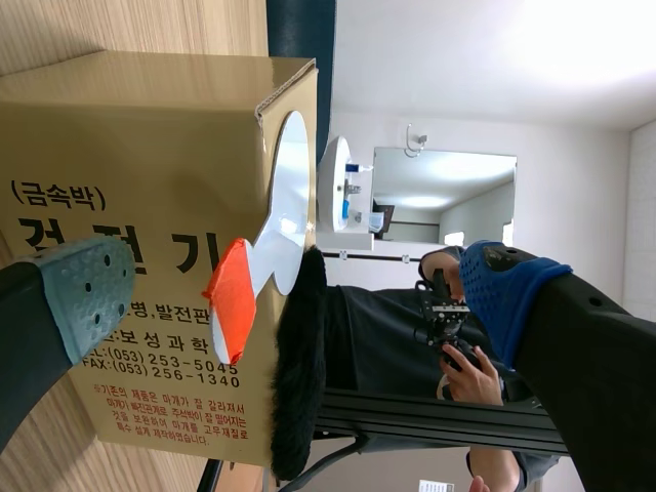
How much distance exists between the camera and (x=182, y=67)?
164mm

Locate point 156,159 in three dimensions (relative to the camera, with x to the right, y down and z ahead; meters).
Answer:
(-0.053, -0.025, 0.119)

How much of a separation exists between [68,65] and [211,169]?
0.095 metres

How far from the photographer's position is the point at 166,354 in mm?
165

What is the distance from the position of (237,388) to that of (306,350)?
0.034 meters

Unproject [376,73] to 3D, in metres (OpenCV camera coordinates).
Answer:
(0.224, -0.895, 2.100)

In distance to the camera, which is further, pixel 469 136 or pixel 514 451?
pixel 469 136

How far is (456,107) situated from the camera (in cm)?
238.8

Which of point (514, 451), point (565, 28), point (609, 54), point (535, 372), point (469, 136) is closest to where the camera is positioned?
point (535, 372)

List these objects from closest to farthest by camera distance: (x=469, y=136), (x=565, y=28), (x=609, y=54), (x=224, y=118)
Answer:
(x=224, y=118) → (x=565, y=28) → (x=609, y=54) → (x=469, y=136)

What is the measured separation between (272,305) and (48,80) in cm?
11.0

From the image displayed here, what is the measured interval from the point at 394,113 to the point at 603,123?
4.126 feet

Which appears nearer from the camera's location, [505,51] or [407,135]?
[505,51]

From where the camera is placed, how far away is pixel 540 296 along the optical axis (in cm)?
8.5

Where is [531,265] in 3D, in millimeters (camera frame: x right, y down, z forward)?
(43, 5, 87)

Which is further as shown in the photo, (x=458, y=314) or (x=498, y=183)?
(x=498, y=183)

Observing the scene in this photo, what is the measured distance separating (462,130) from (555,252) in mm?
953

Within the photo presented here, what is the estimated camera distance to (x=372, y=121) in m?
2.598

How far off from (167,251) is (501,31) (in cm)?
190.3

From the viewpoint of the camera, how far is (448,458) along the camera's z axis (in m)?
2.304

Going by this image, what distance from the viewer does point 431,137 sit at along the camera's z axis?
256.2 cm

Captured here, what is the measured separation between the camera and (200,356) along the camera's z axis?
163mm

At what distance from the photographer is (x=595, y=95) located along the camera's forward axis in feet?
6.831
